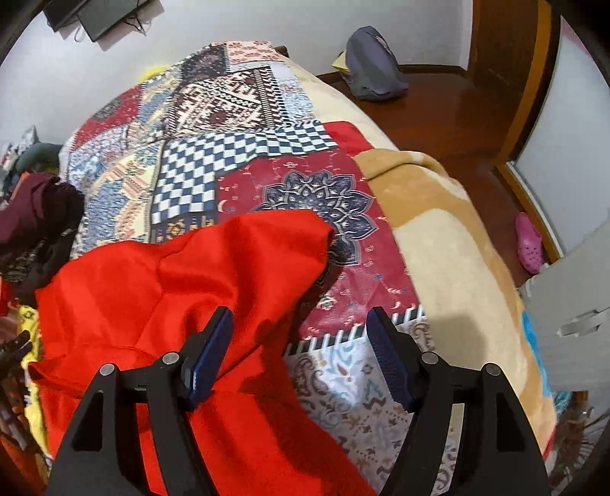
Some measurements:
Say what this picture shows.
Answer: My open black gripper is above a bed with a patchwork-patterned cover, a bright red piece of fabric and a beige and tan blanket.
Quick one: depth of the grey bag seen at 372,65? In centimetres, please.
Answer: about 89.1 centimetres
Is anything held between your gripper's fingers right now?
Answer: No, my gripper's fingers are open with nothing held between them.
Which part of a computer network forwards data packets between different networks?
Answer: A router
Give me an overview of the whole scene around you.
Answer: I'm looking down at a bed with a patchwork-patterned cover, with red fabric lying on it and a beige and tan blanket along the right side. Dark clothes are piled at the left, and a grey bag sits on the brown floor against a pale wall. A pink shoe lies on the floor near a wooden door frame on the right.
